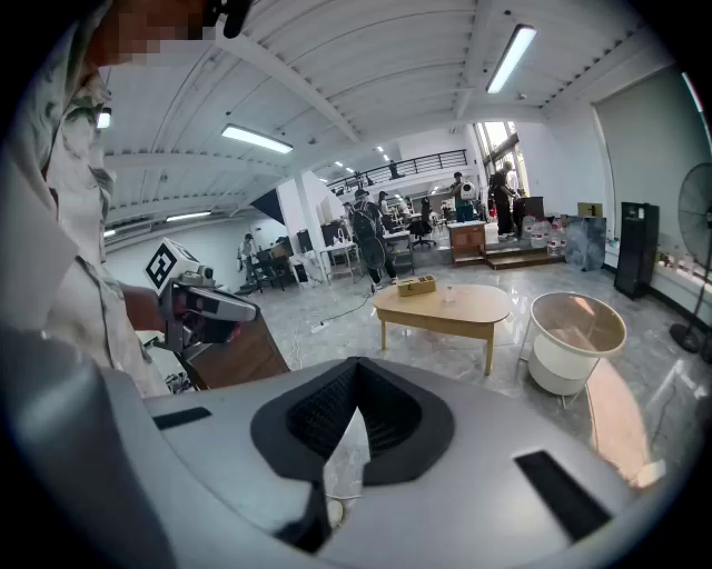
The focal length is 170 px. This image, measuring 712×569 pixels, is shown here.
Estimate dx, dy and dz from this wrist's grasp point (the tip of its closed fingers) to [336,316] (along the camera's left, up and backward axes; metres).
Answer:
(0.287, -0.455, -2.184)

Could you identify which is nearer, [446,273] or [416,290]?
[416,290]

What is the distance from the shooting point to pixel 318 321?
2.256 meters

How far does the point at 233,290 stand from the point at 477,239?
23.079 feet

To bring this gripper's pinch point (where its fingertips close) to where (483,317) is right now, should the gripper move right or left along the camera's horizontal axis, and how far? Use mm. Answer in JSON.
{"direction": "right", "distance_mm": 735}

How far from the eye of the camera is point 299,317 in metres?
2.499

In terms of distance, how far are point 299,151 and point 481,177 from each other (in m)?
7.032

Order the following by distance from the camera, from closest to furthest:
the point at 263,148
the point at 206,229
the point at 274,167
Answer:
the point at 263,148 → the point at 274,167 → the point at 206,229

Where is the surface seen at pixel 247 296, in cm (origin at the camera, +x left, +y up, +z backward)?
(340.4, -51.2, -464.9)

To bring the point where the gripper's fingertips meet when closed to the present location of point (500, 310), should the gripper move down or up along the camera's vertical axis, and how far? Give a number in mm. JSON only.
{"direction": "down", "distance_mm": 134}

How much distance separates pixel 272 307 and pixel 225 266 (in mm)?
3412

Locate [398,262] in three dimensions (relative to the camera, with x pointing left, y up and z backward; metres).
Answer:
(-0.845, 0.347, -3.388)

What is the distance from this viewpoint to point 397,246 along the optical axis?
139.31 inches

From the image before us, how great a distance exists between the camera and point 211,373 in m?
0.567

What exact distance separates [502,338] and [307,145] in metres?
4.294

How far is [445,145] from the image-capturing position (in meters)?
6.260

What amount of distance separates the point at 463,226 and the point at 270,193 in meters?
5.070

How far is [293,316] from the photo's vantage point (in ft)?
8.544

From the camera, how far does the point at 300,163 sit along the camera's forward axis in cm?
338.8

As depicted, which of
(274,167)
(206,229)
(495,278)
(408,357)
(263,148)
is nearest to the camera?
(408,357)

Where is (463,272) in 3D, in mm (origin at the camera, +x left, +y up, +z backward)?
(-1812, 117, -2610)

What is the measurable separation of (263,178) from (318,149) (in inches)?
70.77

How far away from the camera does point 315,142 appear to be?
2.213 m

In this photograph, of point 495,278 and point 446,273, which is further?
point 446,273

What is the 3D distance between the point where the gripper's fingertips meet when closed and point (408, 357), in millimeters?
1417

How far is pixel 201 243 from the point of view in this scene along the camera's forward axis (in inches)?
165.98

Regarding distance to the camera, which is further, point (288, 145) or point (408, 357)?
point (288, 145)
